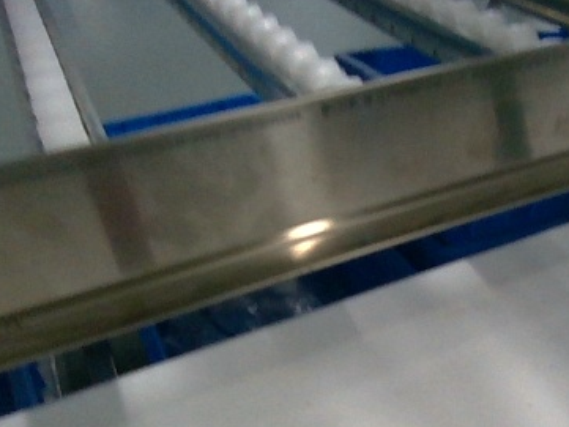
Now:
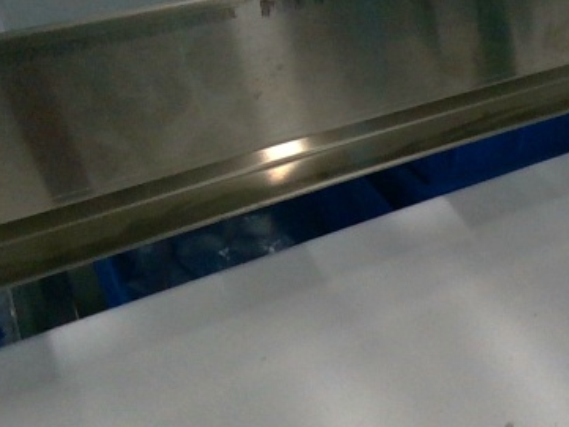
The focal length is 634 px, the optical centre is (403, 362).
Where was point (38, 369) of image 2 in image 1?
[109, 411]
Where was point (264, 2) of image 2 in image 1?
[324, 107]
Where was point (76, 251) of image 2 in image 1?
[155, 309]
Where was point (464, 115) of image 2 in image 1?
[486, 192]
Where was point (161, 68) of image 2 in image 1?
[239, 160]
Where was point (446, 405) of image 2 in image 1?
out of view
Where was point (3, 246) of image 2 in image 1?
[98, 305]
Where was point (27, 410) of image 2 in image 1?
out of view
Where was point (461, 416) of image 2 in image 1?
out of view
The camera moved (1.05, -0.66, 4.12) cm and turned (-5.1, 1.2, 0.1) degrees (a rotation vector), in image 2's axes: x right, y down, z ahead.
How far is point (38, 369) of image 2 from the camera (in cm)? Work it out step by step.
Match in image 1: (109, 411)
Lens distortion: small
Corrected for the turn = (109, 411) rotated by (5.1, -1.2, -0.1) degrees = (94, 355)
Disparity in x = 94 - 38 = 56 px
Pixels from centre = 94 - 403 = -309 px
Depth = (focal length * move right - pixels from centre * move ahead) / disparity = (634 * 1.05 - (-309) * 4.12) / 56 = (665.7 - (-1273.08)) / 56 = 1938.78 / 56 = 34.6 cm
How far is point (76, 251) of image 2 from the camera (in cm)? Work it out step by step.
Match in image 1: (155, 309)
Lens distortion: small
Corrected for the turn = (155, 309) rotated by (5.1, -1.2, -0.1) degrees = (136, 251)
Disparity in x = 136 - 76 = 60 px
Pixels from centre = 136 - 403 = -267 px
Depth = (focal length * move right - pixels from centre * move ahead) / disparity = (634 * 1.05 - (-267) * 4.12) / 60 = (665.7 - (-1100.04)) / 60 = 1765.74 / 60 = 29.4 cm
